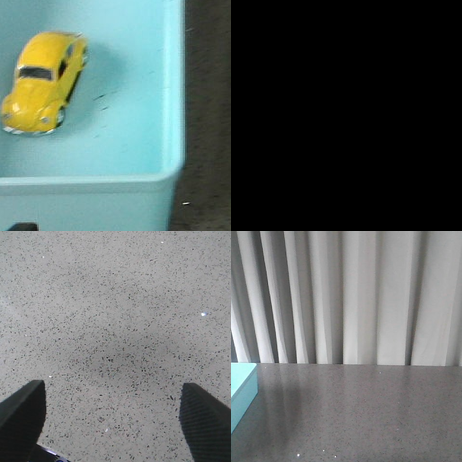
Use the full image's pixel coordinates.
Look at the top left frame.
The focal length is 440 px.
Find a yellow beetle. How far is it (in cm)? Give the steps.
Position in the image: (42, 80)
Edge pixels: (23, 132), (63, 32)
Span in pixels = sqrt((63 - 23)^2 + (132 - 32)^2) = 108 px
Actual span ≈ 9.2 cm
Depth = focal length * actual span / span in pixels = 440 * 9.2 / 108 = 37.5 cm
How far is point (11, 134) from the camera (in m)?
0.363
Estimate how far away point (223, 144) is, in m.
0.356
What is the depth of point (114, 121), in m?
0.369
